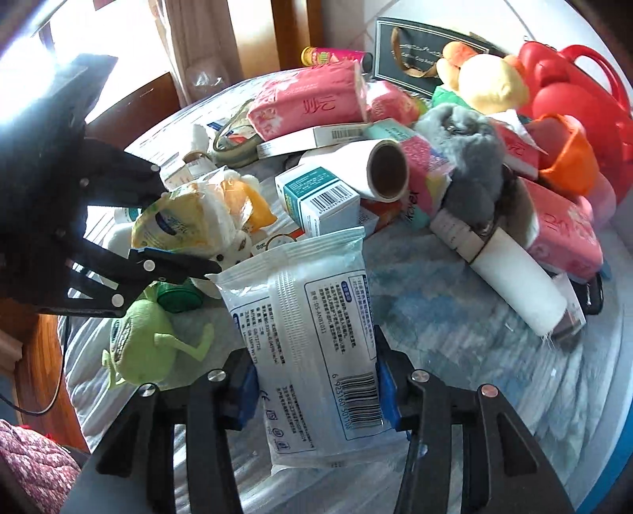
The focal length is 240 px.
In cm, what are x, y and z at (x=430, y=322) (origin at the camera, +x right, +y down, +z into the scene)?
(8.7, 4.2, 16.9)

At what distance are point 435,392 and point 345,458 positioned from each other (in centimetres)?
5.8

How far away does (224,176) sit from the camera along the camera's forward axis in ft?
0.624

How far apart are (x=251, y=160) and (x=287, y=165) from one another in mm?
63

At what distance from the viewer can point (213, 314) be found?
183 millimetres

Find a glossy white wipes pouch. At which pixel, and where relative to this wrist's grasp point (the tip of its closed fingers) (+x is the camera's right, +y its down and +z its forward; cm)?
(313, 336), offset (-0.2, -1.1, -4.0)

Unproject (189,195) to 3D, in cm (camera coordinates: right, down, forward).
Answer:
(-7.0, -4.0, 11.8)

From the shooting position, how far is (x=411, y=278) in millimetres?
188

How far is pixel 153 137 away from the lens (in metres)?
0.393

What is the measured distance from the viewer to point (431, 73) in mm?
322

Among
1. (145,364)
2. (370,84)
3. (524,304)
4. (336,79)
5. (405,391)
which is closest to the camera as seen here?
(405,391)

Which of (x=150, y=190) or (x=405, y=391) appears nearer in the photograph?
(x=405, y=391)

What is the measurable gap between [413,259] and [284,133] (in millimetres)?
177

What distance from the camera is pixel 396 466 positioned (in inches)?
4.63

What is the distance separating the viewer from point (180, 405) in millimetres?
64

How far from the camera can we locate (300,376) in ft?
0.286

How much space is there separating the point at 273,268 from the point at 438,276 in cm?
15.0

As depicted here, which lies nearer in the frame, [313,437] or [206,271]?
[313,437]
